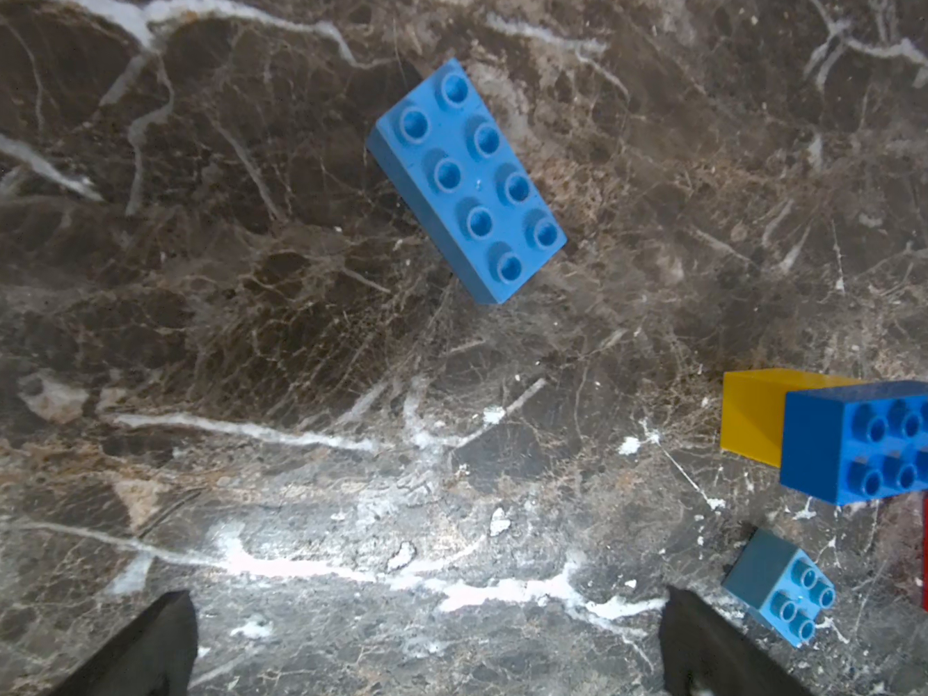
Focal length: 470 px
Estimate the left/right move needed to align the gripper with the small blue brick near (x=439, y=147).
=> 0.4 centimetres right
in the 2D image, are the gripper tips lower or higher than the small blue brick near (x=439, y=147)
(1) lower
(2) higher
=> 1
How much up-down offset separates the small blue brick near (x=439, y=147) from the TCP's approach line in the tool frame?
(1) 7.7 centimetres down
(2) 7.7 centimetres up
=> 2
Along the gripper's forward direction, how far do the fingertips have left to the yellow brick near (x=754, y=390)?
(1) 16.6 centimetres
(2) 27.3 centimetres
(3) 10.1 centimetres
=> 3
